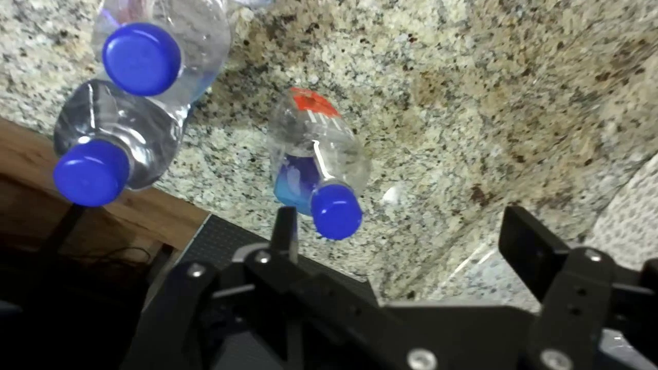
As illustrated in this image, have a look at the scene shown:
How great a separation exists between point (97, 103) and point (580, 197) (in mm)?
384

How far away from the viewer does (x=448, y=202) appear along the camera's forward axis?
1.405ft

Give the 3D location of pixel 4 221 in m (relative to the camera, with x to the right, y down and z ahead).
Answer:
(-1.090, 0.119, 1.257)

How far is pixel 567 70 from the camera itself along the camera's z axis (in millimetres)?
382

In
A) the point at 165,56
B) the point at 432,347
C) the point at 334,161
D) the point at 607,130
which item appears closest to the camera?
the point at 432,347

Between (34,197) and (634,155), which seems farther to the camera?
(34,197)

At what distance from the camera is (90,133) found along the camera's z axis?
0.658ft

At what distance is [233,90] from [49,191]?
1215 millimetres

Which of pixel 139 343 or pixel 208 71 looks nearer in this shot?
pixel 139 343

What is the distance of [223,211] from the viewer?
41.6cm

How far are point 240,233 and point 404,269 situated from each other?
3.664 ft

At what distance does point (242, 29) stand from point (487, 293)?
0.346 m

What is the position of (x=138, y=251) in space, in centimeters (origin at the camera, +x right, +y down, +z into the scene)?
(-72.7, 24.5, 141.8)

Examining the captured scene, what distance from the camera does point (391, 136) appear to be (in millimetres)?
408

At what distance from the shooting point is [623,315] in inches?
4.52

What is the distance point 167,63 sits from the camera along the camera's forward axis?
0.164m

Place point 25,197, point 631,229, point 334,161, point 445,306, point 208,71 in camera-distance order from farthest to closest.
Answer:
point 25,197 > point 631,229 > point 334,161 > point 208,71 > point 445,306

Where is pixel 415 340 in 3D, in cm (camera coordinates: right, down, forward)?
(1.6, 3.0, 7.3)

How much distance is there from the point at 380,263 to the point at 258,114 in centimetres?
23.9

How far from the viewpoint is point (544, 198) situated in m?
0.336

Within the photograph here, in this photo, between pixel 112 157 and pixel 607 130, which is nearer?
pixel 112 157

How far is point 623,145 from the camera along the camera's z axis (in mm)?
323

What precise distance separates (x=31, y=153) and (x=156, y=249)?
504 millimetres
